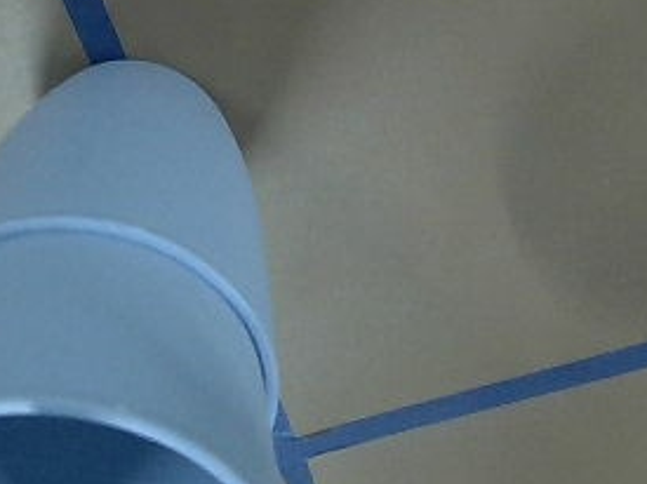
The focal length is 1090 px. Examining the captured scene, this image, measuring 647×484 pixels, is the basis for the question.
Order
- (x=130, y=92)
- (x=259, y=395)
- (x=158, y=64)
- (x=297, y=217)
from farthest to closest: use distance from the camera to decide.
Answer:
(x=297, y=217) > (x=158, y=64) > (x=130, y=92) > (x=259, y=395)

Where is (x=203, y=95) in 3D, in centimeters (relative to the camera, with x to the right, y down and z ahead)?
(-3.2, -3.9, 29.0)

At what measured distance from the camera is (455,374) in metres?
0.353

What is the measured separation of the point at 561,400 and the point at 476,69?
0.396 ft

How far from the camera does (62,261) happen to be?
0.615 ft

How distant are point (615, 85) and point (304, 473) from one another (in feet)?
0.534

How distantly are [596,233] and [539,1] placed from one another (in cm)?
7.5

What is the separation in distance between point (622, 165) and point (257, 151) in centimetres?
10.2

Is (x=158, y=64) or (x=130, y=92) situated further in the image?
(x=158, y=64)

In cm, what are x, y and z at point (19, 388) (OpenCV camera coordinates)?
(-4.4, 2.2, 15.8)

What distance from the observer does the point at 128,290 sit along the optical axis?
18.5 centimetres

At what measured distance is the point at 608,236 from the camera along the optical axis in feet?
1.075

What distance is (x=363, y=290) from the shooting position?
33.3cm

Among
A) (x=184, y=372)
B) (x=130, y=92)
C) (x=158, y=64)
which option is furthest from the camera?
(x=158, y=64)

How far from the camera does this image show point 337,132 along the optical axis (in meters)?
0.305

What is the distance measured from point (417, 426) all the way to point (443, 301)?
49 mm

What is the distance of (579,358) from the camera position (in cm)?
35.1

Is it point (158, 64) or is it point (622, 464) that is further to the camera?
point (622, 464)

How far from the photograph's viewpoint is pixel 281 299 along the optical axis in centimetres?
33.4

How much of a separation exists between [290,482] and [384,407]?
0.146ft

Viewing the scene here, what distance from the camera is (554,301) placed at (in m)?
0.339

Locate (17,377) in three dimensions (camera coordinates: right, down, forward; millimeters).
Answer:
(-45, 20, 160)

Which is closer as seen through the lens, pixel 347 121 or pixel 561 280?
pixel 347 121
